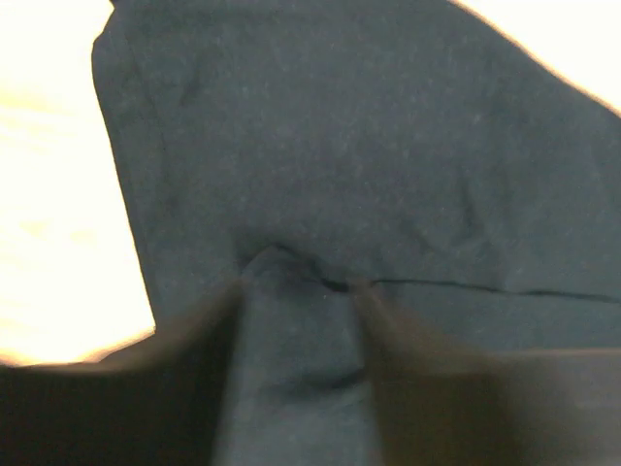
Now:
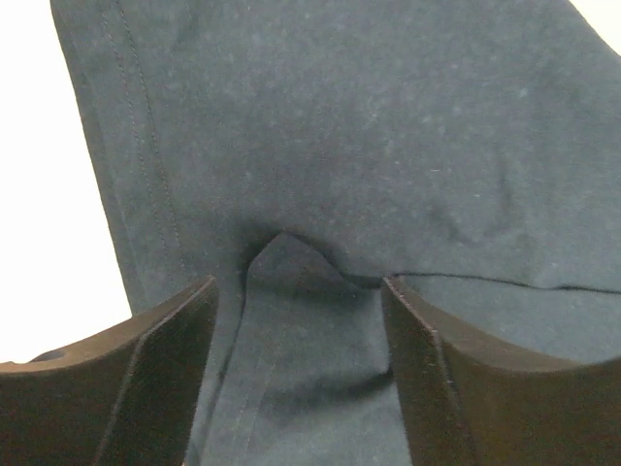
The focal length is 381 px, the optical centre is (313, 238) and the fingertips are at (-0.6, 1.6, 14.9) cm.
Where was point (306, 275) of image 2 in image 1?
[291, 282]
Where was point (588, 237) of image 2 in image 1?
[548, 244]
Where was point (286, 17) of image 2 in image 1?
[268, 72]
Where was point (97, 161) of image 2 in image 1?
[125, 191]
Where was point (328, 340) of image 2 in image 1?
[313, 338]
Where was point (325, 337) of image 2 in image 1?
[310, 336]
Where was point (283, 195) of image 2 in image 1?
[271, 214]
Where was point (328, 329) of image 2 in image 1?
[312, 329]
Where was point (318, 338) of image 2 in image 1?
[304, 337]
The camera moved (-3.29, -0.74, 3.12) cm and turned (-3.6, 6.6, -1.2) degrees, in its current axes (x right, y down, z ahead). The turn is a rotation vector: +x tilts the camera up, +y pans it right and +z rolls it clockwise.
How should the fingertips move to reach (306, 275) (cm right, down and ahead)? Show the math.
Match in image 1: (291, 282)
Lens distortion: small
Corrected for the turn = (291, 282) rotated by (3.6, -6.6, 1.2) degrees = (246, 257)
Shift in x = 246 - 306 = -60 px
Pixels from centre = 246 - 313 = -67 px
Depth = (focal length * move right - pixels from centre * move ahead) / shift = (381 * (-3.29) - (-67) * 3.12) / (-60) = (-1253.49 - (-209.04)) / (-60) = -1044.45 / (-60) = 17.4 cm
Right of the camera = (x - centre x) * depth / focal length = (306 - 313) * 17.4 / 381 = -0.3 cm
Down from the camera = (y - centre y) * depth / focal length = (275 - 238) * 17.4 / 381 = 1.7 cm
Offset = (right, down, depth) - fingertips = (-0.3, 1.7, 17.4) - (-0.6, 1.6, 14.9) = (0.3, 0.1, 2.5) cm
Between the fingers? no
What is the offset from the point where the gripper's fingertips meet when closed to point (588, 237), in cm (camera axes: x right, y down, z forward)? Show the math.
Match in image 1: (548, 244)
Lens distortion: small
Corrected for the turn = (548, 244) rotated by (3.6, -6.6, 1.2) degrees = (491, 225)
Shift in x = 491 - 588 = -97 px
Pixels from centre = 491 - 313 = 178 px
Depth = (focal length * move right - pixels from centre * move ahead) / shift = (381 * (-3.29) - 178 * 3.12) / (-97) = (-1253.49 - 555.36) / (-97) = -1808.85 / (-97) = 18.6 cm
Right of the camera ≈ 13.6 cm
Down from the camera ≈ -0.1 cm
Offset = (right, down, depth) - fingertips = (13.6, -0.1, 18.6) - (-0.6, 1.6, 14.9) = (14.2, -1.7, 3.7) cm
Between the fingers? no
